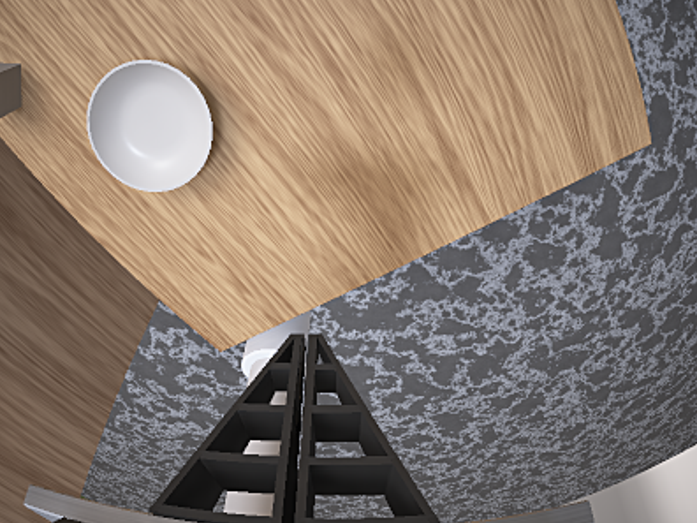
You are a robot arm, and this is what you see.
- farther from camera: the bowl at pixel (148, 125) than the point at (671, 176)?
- No
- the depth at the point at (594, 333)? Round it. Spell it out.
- One hundred fifty-seven centimetres
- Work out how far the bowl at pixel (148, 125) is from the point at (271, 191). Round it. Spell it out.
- Fourteen centimetres
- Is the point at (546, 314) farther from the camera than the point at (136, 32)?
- Yes
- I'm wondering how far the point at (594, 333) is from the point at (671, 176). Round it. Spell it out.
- Seventy-nine centimetres
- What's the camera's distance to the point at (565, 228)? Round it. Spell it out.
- One hundred twenty-five centimetres
